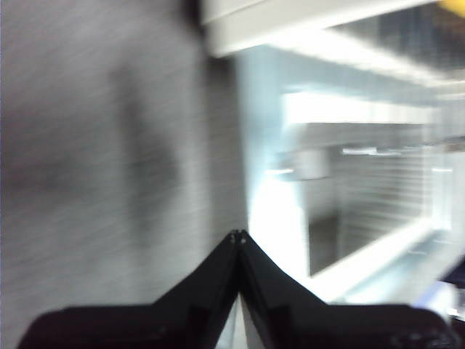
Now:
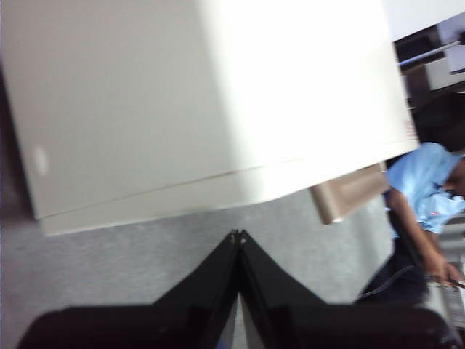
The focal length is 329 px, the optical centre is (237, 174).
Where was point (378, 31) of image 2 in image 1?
out of view
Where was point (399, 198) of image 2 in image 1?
out of view
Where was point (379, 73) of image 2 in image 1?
out of view
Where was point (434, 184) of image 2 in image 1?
out of view
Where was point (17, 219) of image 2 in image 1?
[178, 32]
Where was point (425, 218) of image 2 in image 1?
out of view
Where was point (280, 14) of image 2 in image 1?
out of view
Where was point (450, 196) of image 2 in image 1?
out of view
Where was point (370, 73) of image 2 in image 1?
out of view
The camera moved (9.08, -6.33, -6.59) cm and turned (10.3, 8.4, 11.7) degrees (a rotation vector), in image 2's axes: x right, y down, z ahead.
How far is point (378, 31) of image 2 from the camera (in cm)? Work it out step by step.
Match in image 1: out of view, so can't triangulate
Depth ≈ 27.7 cm
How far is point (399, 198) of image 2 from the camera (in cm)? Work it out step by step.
Match in image 1: out of view, so can't triangulate
Depth ≈ 144.3 cm
